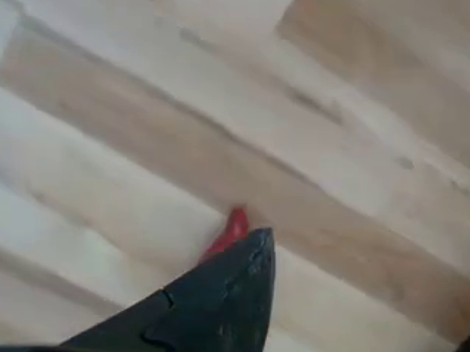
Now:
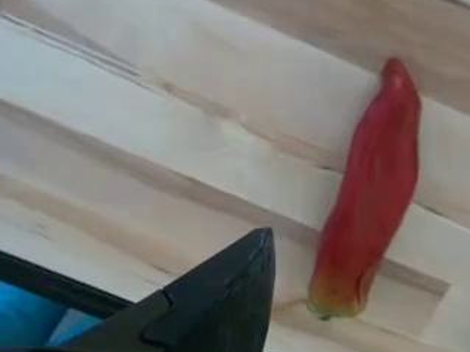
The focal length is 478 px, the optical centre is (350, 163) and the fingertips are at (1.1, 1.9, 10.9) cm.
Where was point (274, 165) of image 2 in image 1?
[128, 270]
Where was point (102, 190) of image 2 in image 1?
out of view
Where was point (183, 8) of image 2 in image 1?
[62, 136]
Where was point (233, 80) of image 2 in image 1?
[100, 200]
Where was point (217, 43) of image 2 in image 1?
[90, 169]
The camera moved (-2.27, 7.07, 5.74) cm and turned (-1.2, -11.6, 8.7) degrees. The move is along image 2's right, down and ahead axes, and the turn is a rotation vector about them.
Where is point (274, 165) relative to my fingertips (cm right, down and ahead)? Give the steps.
In image 1: (128, 270)
Lens distortion: small
Corrected for the turn = (128, 270) rotated by (1.2, 11.6, -8.7) degrees = (254, 276)
Disparity in y = 276 - 165 = 111 px
Pixels from centre = 276 - 163 = 113 px
Depth = (focal length * move down - pixels from centre * move ahead) / disparity = (478 * 7.07 - 113 * 5.74) / 111 = (3379.46 - 648.62) / 111 = 2730.84 / 111 = 24.6 cm
Right of the camera = (x - centre x) * depth / focal length = (274 - 350) * 24.6 / 478 = -3.9 cm
Down from the camera = (y - centre y) * depth / focal length = (165 - 163) * 24.6 / 478 = 0.1 cm
Offset = (right, down, depth) - fingertips = (-3.9, 0.1, 24.6) - (1.1, 1.9, 10.9) = (-5.0, -1.8, 13.7) cm
Would the fingertips close on that exact spot? no
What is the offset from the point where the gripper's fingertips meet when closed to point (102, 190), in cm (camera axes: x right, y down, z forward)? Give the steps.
In image 1: out of view, so can't triangulate
Depth: about 25.4 cm
Right of the camera = (x - centre x) * depth / focal length = (102 - 350) * 25.4 / 478 = -13.2 cm
Down from the camera = (y - centre y) * depth / focal length = (190 - 163) * 25.4 / 478 = 1.4 cm
Offset = (right, down, depth) - fingertips = (-13.2, 1.4, 25.4) - (1.1, 1.9, 10.9) = (-14.3, -0.5, 14.5) cm
Would the fingertips close on that exact spot? no
